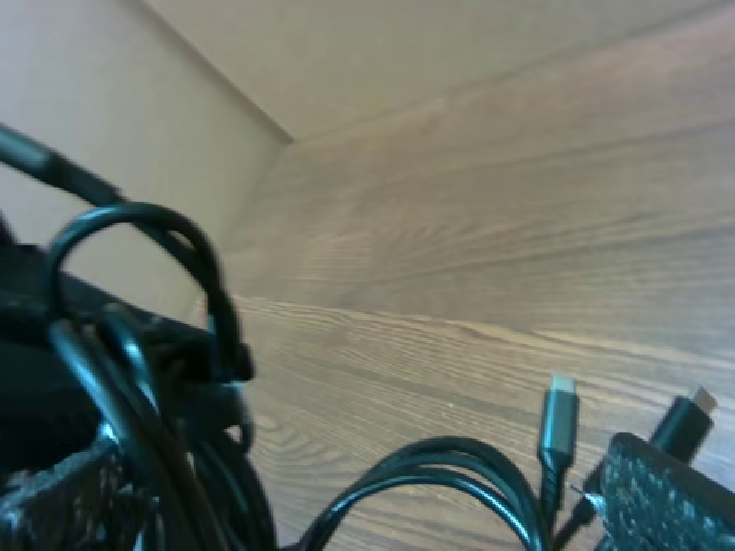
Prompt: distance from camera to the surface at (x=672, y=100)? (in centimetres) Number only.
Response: 46.2

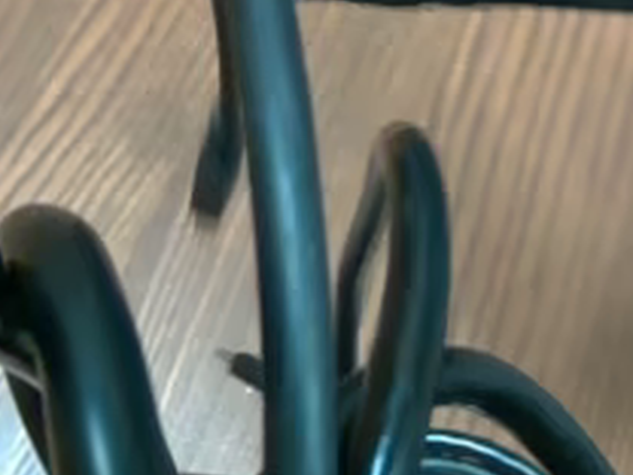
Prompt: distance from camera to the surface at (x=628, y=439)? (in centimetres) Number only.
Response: 39.9

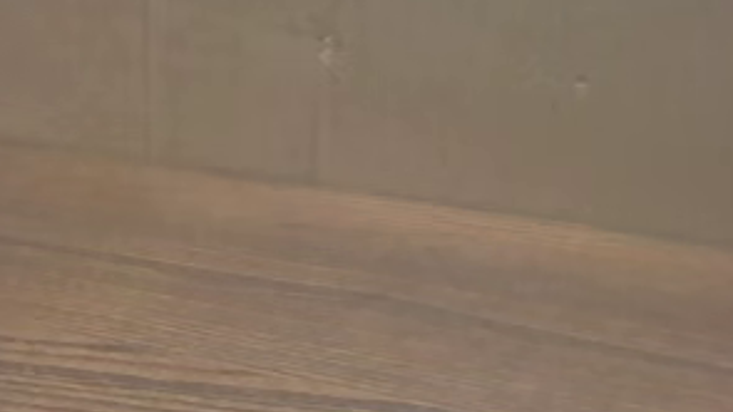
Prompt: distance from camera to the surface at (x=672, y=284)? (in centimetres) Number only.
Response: 54.2

